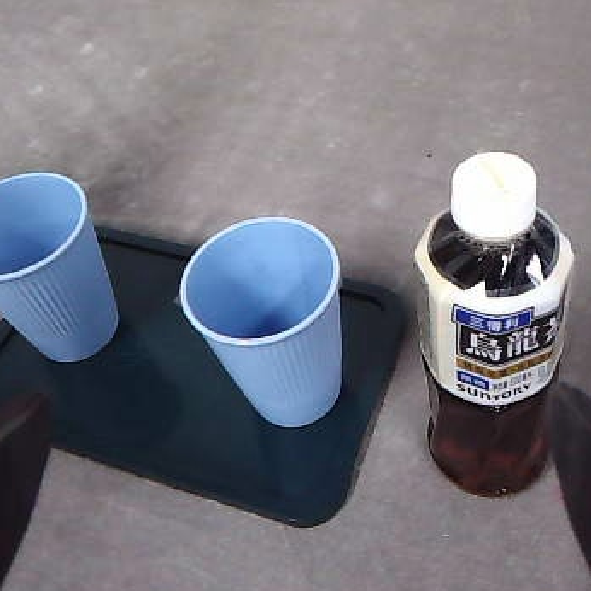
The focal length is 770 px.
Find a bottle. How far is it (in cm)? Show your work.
Pixel: (492, 255)
Edge pixels: (421, 323), (564, 323)
Span in the image = 564 − 421 = 143 px
Real span ≈ 5.7 cm
Depth = focal length × real span / span in the image = 770 × 5.7 / 143 = 30.7 cm
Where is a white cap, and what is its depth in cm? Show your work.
Pixel: (492, 181)
Edge pixels: (493, 152), (493, 239)
Span in the image = 239 − 152 = 87 px
Real span ≈ 3.2 cm
Depth = focal length × real span / span in the image = 770 × 3.2 / 87 = 28.3 cm
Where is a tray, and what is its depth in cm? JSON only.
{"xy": [151, 407], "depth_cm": 47.1}
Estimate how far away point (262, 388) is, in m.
0.407
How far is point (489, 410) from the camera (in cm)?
34.3
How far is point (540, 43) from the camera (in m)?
0.655
